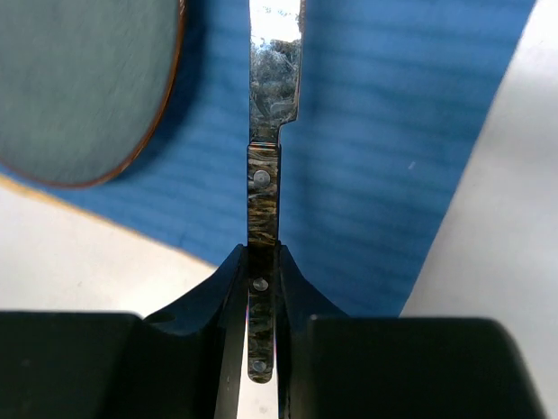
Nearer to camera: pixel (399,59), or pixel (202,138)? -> pixel (399,59)
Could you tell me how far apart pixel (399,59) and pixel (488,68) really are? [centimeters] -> 3.2
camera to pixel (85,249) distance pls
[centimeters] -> 26.5
